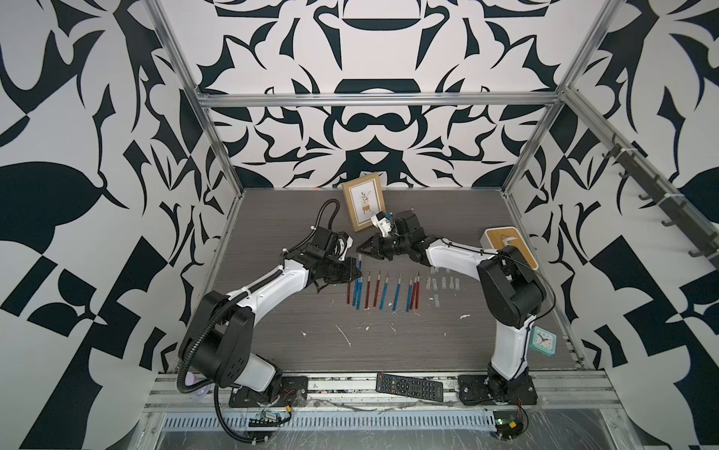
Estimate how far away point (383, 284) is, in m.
0.955
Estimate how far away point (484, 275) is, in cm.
52.7
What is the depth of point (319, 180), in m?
1.243
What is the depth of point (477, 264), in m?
0.561
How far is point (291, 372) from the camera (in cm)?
79.2
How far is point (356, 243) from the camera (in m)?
0.899
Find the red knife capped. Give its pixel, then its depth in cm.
(375, 299), 92.2 cm
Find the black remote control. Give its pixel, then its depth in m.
(389, 383), 0.761 m
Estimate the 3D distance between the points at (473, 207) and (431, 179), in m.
0.218
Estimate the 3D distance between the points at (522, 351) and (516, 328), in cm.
10.6
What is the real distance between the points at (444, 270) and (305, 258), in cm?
53.9
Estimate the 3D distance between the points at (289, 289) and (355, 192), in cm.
52.8
